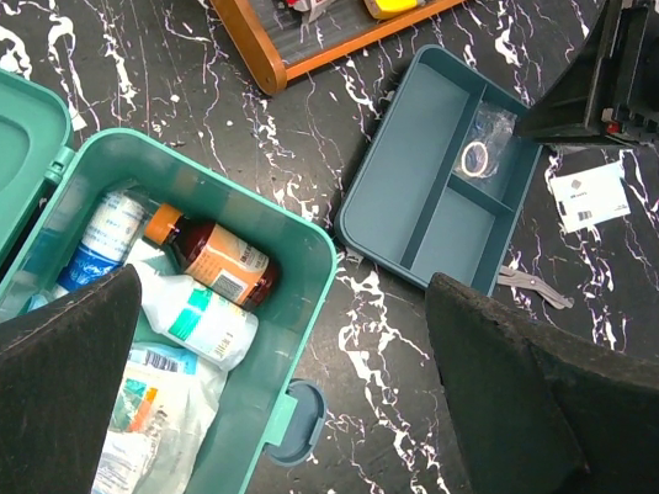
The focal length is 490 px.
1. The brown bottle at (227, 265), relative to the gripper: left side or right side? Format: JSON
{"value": "left"}
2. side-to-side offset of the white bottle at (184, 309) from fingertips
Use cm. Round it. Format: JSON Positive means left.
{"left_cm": 7}
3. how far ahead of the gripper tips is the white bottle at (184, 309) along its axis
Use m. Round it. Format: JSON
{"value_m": 0.08}
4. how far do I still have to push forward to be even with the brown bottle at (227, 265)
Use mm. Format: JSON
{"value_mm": 114}
